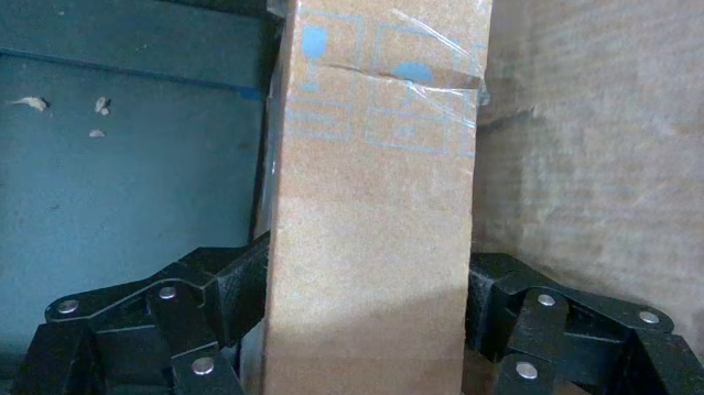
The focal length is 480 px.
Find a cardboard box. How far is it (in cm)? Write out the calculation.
Pixel: (386, 35)
Edge pixels: (277, 183), (470, 198)
Size in pixels = √((470 - 277)² + (198 - 183)²) = 194 px
Real size ≈ 5.0 cm
Depth = focal length × real size / size in pixels = 480 × 5.0 / 194 = 12.4 cm
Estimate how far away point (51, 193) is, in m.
0.286
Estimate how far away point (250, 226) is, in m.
0.310
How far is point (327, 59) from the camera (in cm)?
11.8
